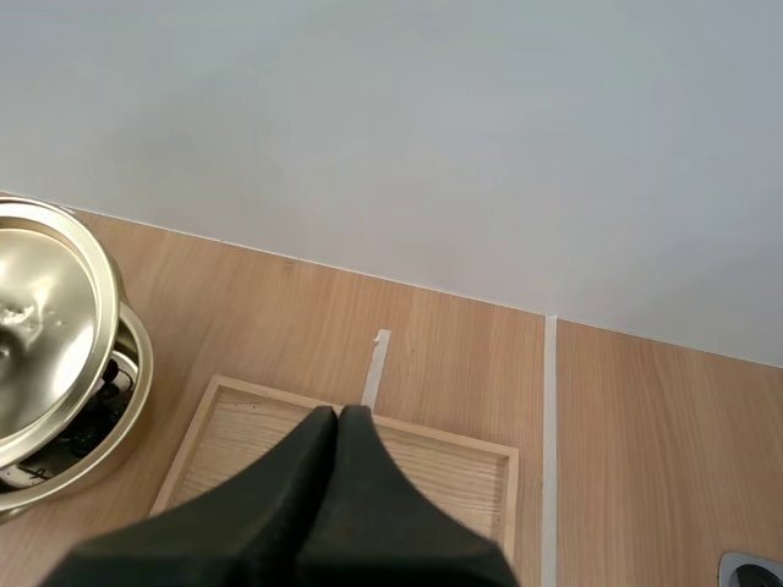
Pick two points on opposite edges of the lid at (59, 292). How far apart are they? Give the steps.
True size: about 13.8 cm
Edge pixels: (59, 209), (59, 431)
Size in the image = 431 - 209 = 222 px
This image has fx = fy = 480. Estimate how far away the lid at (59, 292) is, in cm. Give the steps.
Depth = focal length * true size / size in the image = 480 * 13.8 / 222 = 29.8 cm
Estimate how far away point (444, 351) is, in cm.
45.6
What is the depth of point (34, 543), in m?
0.34
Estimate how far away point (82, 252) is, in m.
0.29
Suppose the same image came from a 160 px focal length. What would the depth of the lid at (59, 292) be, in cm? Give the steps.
Depth = focal length * true size / size in the image = 160 * 13.8 / 222 = 9.9 cm
